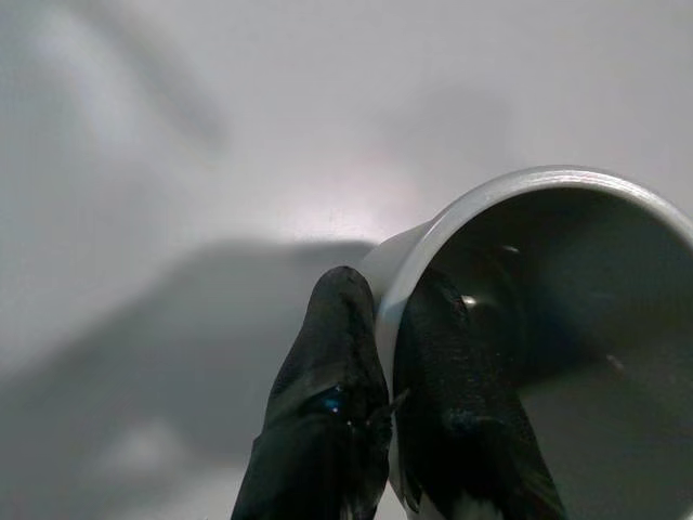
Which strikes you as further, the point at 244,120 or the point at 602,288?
the point at 244,120

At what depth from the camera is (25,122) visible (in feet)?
0.456

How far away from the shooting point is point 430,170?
181mm

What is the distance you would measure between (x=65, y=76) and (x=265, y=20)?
0.072m

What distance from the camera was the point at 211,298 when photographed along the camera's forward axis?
0.493 ft

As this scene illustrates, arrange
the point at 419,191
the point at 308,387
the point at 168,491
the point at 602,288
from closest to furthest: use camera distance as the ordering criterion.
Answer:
the point at 308,387, the point at 602,288, the point at 168,491, the point at 419,191

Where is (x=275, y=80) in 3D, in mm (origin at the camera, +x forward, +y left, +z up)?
(164, 27, 67)

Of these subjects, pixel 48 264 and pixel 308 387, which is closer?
pixel 308 387

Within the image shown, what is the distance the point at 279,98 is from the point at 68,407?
12.6cm

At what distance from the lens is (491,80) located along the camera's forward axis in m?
0.194

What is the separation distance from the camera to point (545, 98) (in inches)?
7.99

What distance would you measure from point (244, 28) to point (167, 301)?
0.104 metres

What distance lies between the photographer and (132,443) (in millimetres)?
140

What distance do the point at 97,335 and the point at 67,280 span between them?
0.020 meters

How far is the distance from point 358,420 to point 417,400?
0.011 m

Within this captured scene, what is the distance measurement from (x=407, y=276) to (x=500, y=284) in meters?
0.101

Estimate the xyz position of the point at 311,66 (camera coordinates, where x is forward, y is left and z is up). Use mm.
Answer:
(169, 14, 74)

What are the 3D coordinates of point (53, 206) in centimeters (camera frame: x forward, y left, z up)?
(13.9, 9.5, 1.6)

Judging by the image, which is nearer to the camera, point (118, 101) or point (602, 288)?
point (602, 288)

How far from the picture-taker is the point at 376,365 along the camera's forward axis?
6.4 cm

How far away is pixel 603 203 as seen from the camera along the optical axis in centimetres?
8.4

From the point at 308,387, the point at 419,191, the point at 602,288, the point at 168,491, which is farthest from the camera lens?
the point at 419,191

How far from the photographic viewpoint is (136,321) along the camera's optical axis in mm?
143
